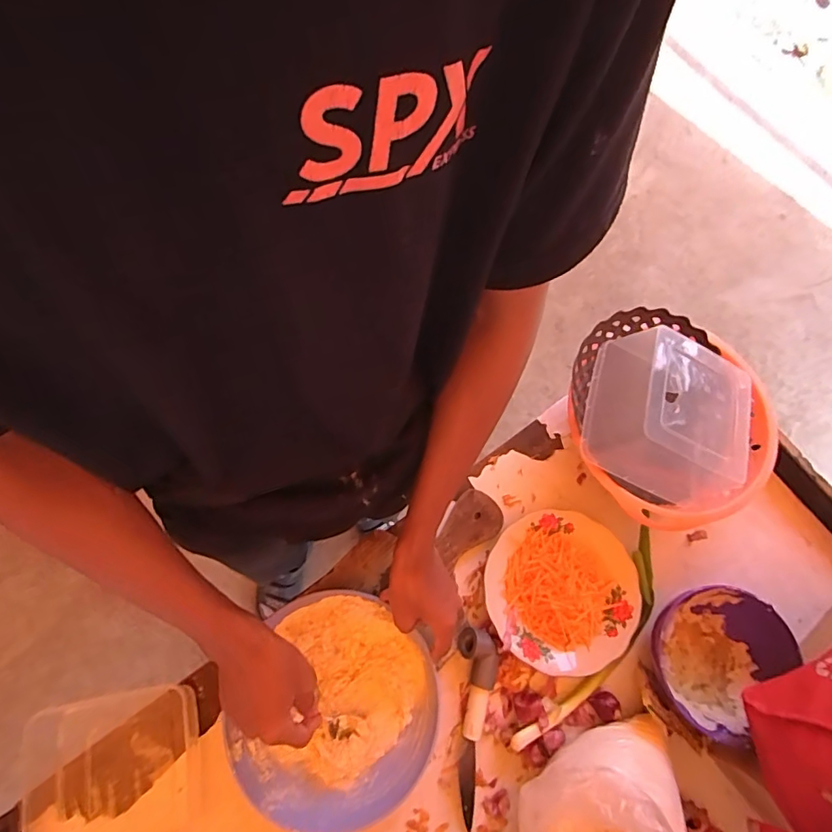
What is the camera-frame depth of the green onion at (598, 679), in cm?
56.7
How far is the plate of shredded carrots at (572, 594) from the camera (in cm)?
57.3
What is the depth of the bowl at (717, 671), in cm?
55.0
